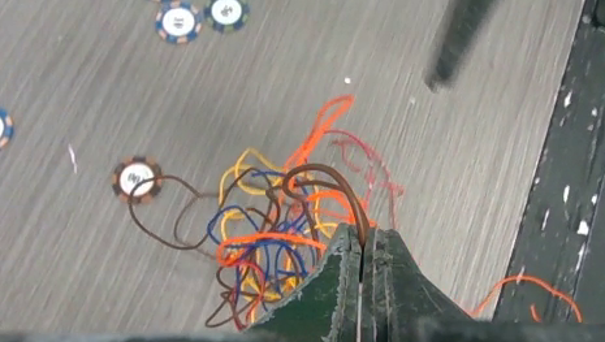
Prompt: how far between point (206, 302) and point (293, 130)
In centimeters, please. Round it.
Response: Approximately 16 centimetres.

Prompt: Range to point (206, 302) in centimeters? Round it.
Response: Approximately 46 centimetres.

Prompt: How far back from the lens is point (220, 0) in centimeters? Round it.
Response: Approximately 53 centimetres.

Prompt: What's the straight distance from point (4, 291) over to point (258, 8) in centimeters? Round it.
Response: Approximately 31 centimetres.

